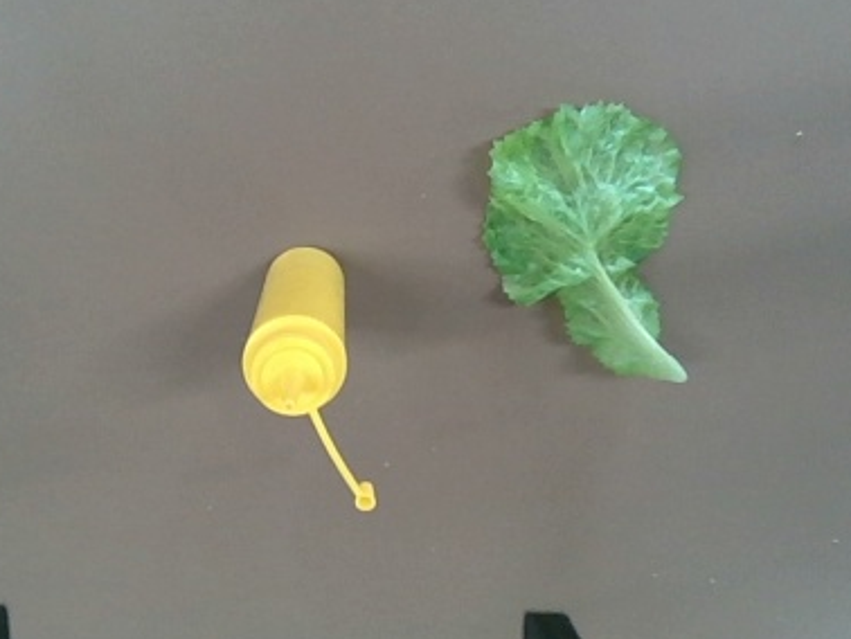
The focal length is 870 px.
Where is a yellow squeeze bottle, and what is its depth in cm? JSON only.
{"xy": [293, 327], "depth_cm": 39.1}
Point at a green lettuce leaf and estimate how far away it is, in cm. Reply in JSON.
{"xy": [586, 230], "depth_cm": 49.1}
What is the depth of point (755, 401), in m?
0.550
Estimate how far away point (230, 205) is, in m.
0.510
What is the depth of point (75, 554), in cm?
59.3
